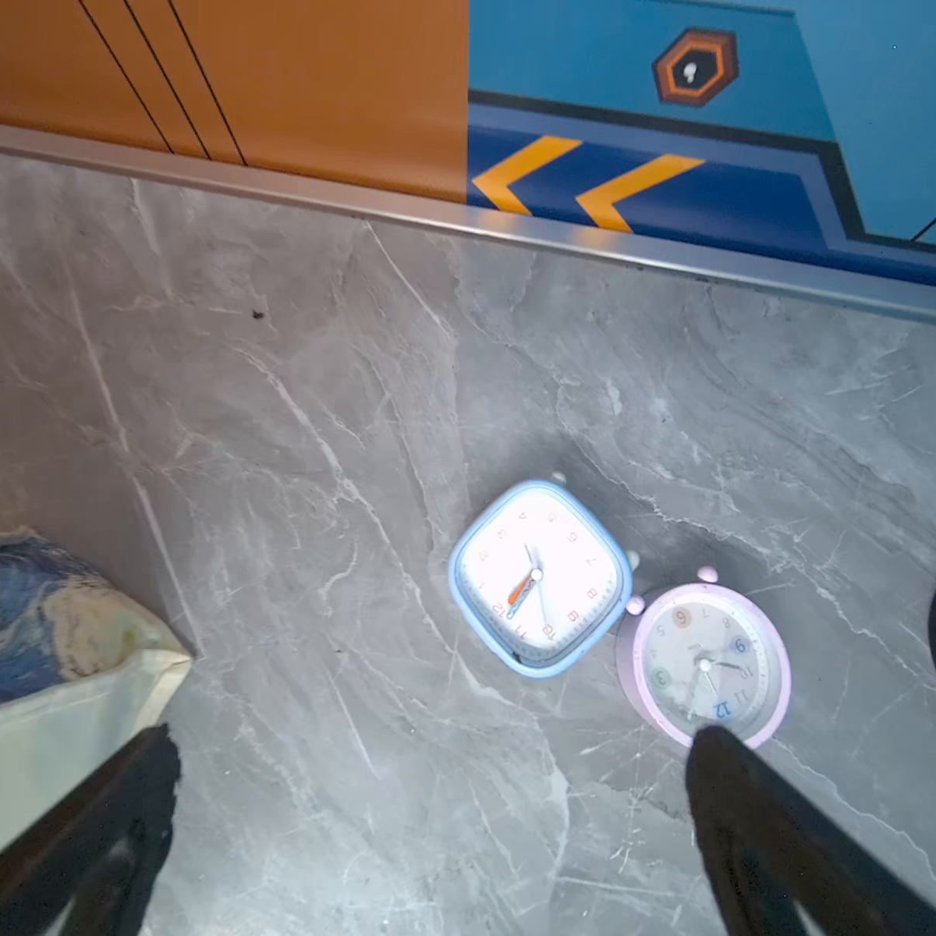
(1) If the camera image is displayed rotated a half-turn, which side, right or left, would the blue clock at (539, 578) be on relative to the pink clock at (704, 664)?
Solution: right
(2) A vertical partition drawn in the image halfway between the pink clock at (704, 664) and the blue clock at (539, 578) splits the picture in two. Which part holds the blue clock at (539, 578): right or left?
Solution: left
